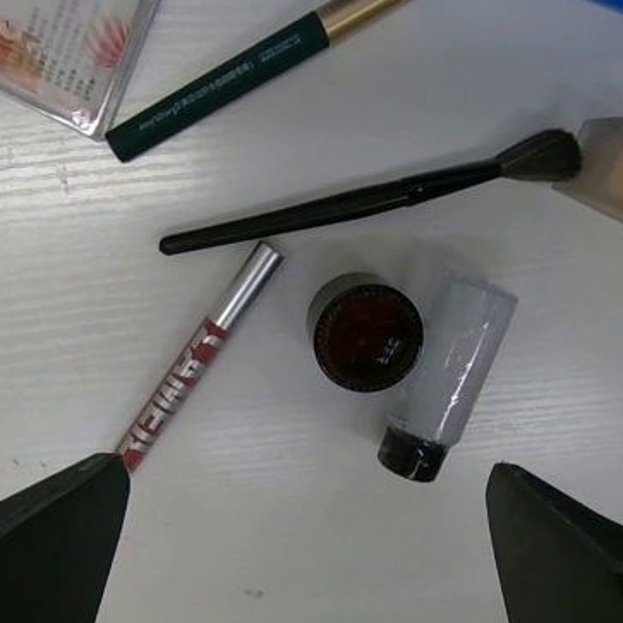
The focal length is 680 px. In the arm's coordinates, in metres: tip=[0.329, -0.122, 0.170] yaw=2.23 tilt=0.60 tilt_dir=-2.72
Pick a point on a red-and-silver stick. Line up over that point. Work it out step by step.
Red-and-silver stick: pixel (194, 359)
Spot straight below the gripper: (261, 329)
Gap right in the image ≈ -0.029 m
Gap up in the image ≈ -0.010 m
Image right, in the arm's axes = (cos(yaw), sin(yaw)) = (cos(2.23), sin(2.23)) = (-0.612, 0.790)
Image up, in the arm's axes = (-sin(yaw), cos(yaw)) = (-0.790, -0.612)
Move = gap right · image right + gap up · image up = -0.029 · (-0.612, 0.790) + (-0.010) · (-0.790, -0.612) = (0.026, -0.017) m
New position = tip + move = (0.329, -0.122) + (0.026, -0.017) = (0.355, -0.139) m
Distance to move = √(0.026² + (-0.017)²) = 0.031 m
Lined up already (within 0.02 m)? 0.031 ≥ 0.02, so no
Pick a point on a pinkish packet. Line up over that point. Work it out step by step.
Pinkish packet: pixel (47, 31)
Spot straight below the gripper: (261, 329)
Gap right in the image ≈ -0.074 m
Gap up in the image ≈ 0.113 m
Image right, in the arm's axes = (cos(yaw), sin(yaw)) = (cos(2.23), sin(2.23)) = (-0.612, 0.790)
Image up, in the arm's axes = (-sin(yaw), cos(yaw)) = (-0.790, -0.612)
Move = gap right · image right + gap up · image up = -0.074 · (-0.612, 0.790) + 0.113 · (-0.790, -0.612) = (-0.044, -0.128) m
New position = tip + move = (0.329, -0.122) + (-0.044, -0.128) = (0.285, -0.250) m
Distance to move = √((-0.044)² + (-0.128)²) = 0.135 m
Lined up already (within 0.02 m)? 0.135 ≥ 0.02, so no
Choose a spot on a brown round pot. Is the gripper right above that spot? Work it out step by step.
Brown round pot: pixel (364, 332)
Spot straight below the gripper: (261, 329)
Gap right in the image ≈ 0.039 m
Gap up in the image ≈ 0.004 m
Image right, in the arm's axes = (cos(yaw), sin(yaw)) = (cos(2.23), sin(2.23)) = (-0.612, 0.790)
Image up, in the arm's axes = (-sin(yaw), cos(yaw)) = (-0.790, -0.612)
Move = gap right · image right + gap up · image up = 0.039 · (-0.612, 0.790) + 0.004 · (-0.790, -0.612) = (-0.027, 0.028) m
New position = tip + move = (0.329, -0.122) + (-0.027, 0.028) = (0.302, -0.094) m
Distance to move = √((-0.027)² + 0.028²) = 0.039 m
Lined up (within 0.02 m)? 0.039 ≥ 0.02, so no
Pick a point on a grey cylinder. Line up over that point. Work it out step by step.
Grey cylinder: pixel (448, 375)
Spot straight below the gripper: (261, 329)
Gap right in the image ≈ 0.076 m
Gap up in the image ≈ -0.016 m
Image right, in the arm's axes = (cos(yaw), sin(yaw)) = (cos(2.23), sin(2.23)) = (-0.612, 0.790)
Image up, in the arm's axes = (-sin(yaw), cos(yaw)) = (-0.790, -0.612)
Move = gap right · image right + gap up · image up = 0.076 · (-0.612, 0.790) + (-0.016) · (-0.790, -0.612) = (-0.034, 0.070) m
New position = tip + move = (0.329, -0.122) + (-0.034, 0.070) = (0.295, -0.052) m
Distance to move = √((-0.034)² + 0.070²) = 0.078 m
Lined up already (within 0.02 m)? 0.078 ≥ 0.02, so no
